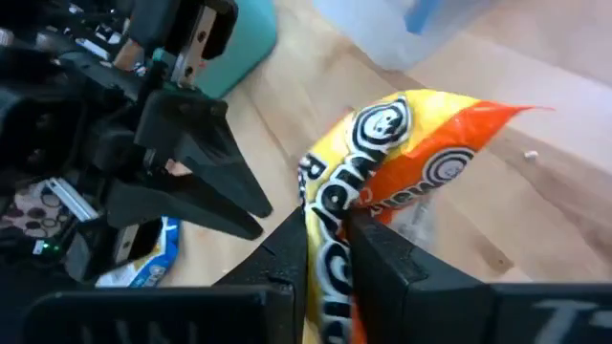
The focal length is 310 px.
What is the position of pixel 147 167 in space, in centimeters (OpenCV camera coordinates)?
(-8.9, -0.1, 17.8)

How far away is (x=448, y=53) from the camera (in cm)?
21.2

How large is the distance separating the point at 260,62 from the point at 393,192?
344 mm

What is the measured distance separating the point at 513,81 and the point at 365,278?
15.7 cm

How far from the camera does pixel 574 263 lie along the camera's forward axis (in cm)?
12.7

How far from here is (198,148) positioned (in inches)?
6.17

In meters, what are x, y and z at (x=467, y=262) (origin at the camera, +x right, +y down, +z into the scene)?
(0.081, 0.046, 0.154)

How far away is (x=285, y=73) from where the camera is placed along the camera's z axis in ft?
1.145

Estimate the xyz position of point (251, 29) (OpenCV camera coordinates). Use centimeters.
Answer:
(-6.1, -16.4, 36.1)

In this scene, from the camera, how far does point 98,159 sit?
153mm

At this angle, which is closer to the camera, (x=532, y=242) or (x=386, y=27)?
(x=532, y=242)

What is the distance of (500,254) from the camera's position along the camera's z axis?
14.6cm

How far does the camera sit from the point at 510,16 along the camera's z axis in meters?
0.191

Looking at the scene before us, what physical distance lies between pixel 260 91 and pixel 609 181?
0.315m

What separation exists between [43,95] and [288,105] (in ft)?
0.693

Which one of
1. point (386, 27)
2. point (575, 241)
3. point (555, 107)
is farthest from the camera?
point (386, 27)

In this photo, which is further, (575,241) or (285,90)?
(285,90)

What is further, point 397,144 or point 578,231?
point 578,231

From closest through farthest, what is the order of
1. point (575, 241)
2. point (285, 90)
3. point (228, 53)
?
point (575, 241) → point (285, 90) → point (228, 53)

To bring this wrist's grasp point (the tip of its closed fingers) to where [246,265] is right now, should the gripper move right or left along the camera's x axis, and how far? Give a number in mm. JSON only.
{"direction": "left", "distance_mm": 23}

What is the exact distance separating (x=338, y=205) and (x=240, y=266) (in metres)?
0.039

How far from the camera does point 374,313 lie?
0.079m

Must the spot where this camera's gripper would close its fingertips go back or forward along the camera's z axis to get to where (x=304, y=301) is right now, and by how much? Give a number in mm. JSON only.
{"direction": "back", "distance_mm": 25}

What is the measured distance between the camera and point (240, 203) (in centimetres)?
16.1

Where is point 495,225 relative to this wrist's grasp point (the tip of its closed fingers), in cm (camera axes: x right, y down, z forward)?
(8.4, 0.9, 4.3)

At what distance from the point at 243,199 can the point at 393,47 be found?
0.484ft

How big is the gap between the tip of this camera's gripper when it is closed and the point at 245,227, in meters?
0.070
